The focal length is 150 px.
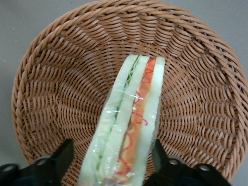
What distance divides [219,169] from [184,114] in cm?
7.7

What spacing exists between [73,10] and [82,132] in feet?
0.546

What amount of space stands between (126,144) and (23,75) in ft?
0.497

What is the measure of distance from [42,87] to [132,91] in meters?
0.136

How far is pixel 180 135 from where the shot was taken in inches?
8.60

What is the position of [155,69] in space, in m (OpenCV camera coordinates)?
(0.033, -0.027, 0.165)

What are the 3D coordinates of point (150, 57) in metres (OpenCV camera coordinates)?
(0.034, -0.051, 0.202)

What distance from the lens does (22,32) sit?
0.225m

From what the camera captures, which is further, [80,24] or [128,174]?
[80,24]

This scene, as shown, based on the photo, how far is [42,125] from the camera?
0.730 ft

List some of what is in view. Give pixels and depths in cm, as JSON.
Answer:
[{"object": "sandwich", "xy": [128, 128], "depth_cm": 13.3}]

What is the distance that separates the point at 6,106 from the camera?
257mm

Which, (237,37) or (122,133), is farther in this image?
(237,37)

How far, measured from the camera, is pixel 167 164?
0.349 feet

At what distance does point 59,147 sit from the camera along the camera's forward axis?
5.11 inches

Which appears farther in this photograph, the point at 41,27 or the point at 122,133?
the point at 41,27

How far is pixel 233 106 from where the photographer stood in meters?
0.167

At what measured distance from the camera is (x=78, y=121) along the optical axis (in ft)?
0.764
